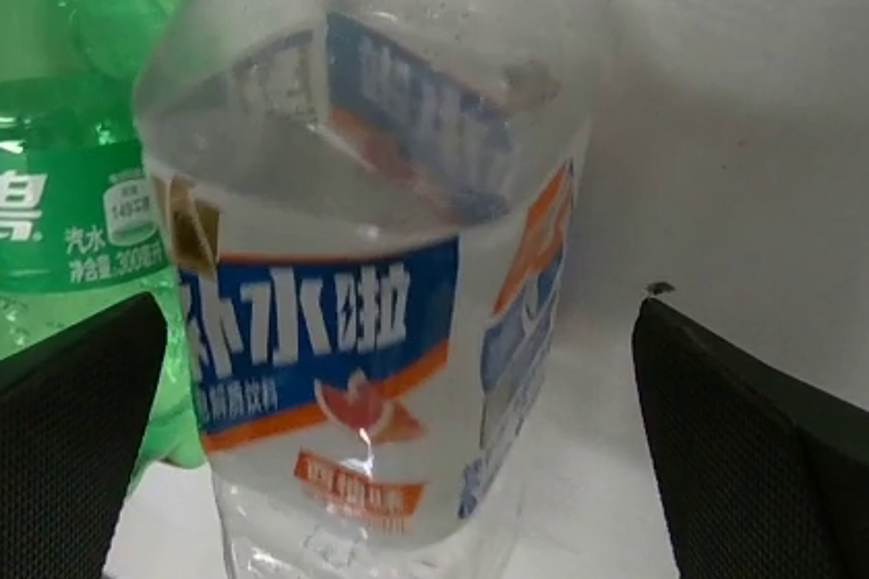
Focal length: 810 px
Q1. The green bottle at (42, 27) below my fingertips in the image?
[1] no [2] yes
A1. 1

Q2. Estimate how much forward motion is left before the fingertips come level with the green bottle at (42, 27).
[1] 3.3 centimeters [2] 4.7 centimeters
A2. 2

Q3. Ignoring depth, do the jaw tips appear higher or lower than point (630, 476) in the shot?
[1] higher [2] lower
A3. 1

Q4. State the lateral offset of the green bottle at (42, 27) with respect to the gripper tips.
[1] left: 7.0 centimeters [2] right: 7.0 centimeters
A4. 1

